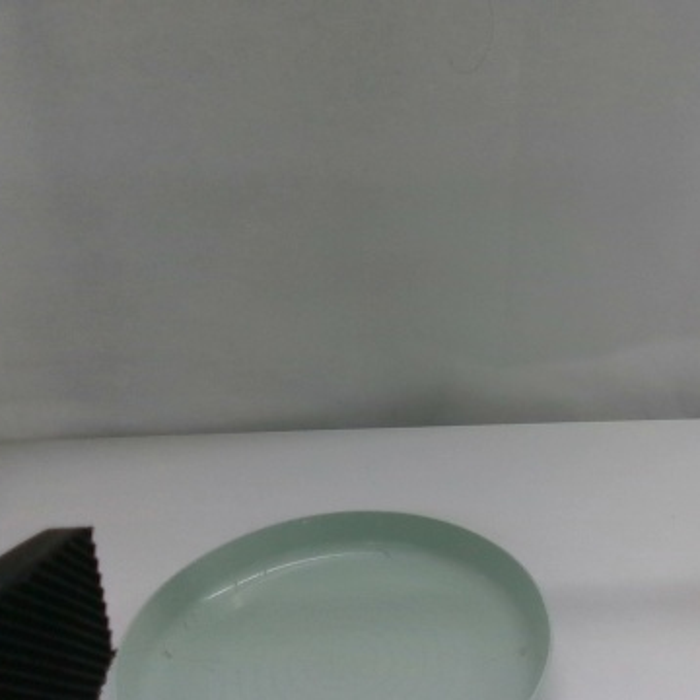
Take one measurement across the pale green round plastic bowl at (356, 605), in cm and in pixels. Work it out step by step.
Physical size ≈ 18.4 cm
Edges: (144, 605), (543, 605)
Apparent size = 543 - 144 = 399 px
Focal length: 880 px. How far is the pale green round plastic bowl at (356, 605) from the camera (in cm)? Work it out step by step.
Depth = focal length * physical size / apparent size = 880 * 18.4 / 399 = 40.6 cm
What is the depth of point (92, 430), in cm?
61.6
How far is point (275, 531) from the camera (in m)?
0.460
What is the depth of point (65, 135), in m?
0.538
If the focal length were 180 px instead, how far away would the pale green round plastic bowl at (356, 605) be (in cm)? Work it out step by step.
Depth = focal length * physical size / apparent size = 180 * 18.4 / 399 = 8.3 cm
